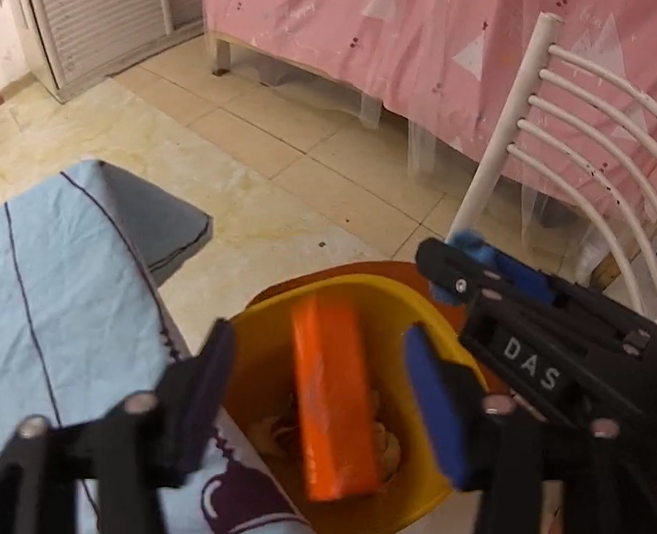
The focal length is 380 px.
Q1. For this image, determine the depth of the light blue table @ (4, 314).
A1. In this image, the depth of the light blue table @ (4, 314) is roughly 17.5 cm.

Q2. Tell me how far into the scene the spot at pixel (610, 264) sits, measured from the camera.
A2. The depth at the spot at pixel (610, 264) is 106.1 cm.

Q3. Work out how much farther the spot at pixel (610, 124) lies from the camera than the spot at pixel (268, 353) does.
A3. The range offset of the spot at pixel (610, 124) beyond the spot at pixel (268, 353) is 43.6 cm.

